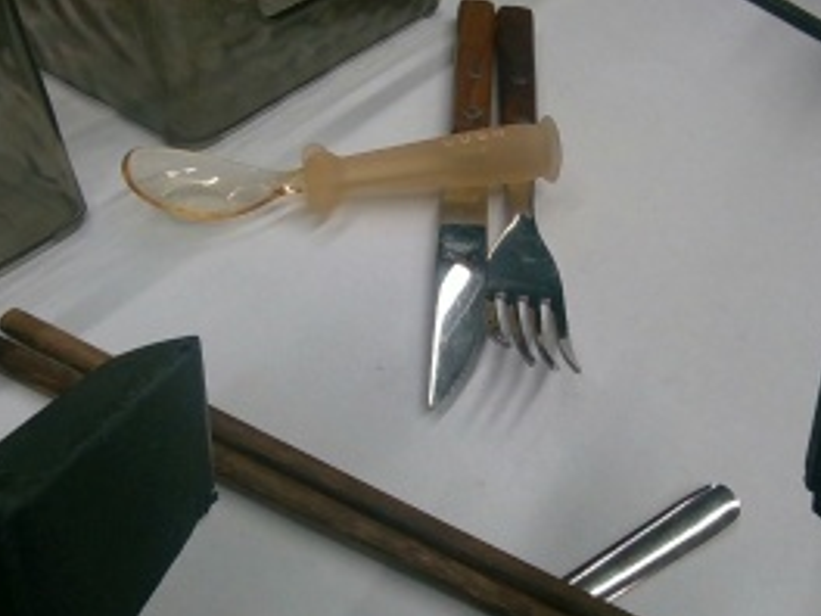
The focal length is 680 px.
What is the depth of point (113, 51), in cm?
20.5
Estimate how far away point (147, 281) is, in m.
0.183
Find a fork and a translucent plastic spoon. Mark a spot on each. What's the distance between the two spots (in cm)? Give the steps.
Fork: at (524, 281), depth ≈ 19.5 cm
Translucent plastic spoon: at (206, 188), depth ≈ 20.5 cm
Difference across the image ≈ 10.0 cm
Depth difference = 20.5 - 19.5 = 1.0 cm
Distance = √(difference across the image² + depth difference²) = √(10.0² + 1.0²) = 10.0 cm
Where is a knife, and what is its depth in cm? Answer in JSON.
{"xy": [464, 203], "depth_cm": 21.0}
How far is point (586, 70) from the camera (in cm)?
28.6
